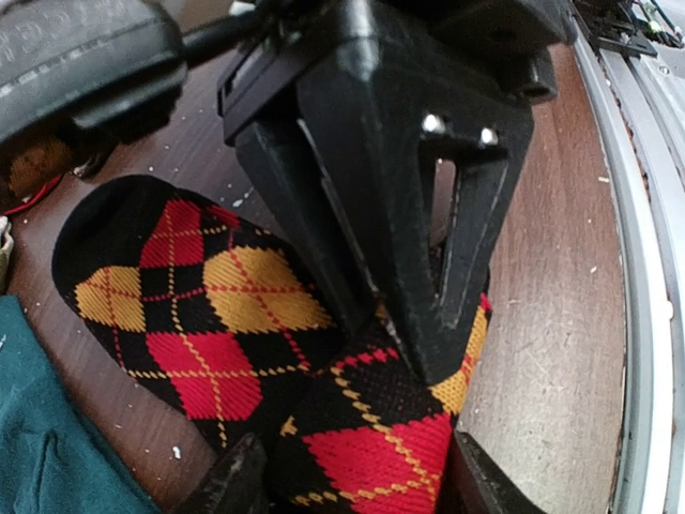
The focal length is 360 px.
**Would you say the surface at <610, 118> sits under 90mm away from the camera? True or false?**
False.

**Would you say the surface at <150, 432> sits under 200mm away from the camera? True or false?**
True.

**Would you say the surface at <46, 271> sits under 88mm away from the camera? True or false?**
False.

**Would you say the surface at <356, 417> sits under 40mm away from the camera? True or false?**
False.

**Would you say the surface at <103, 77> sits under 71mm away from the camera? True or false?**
True.

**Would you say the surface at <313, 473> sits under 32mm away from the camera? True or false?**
False.

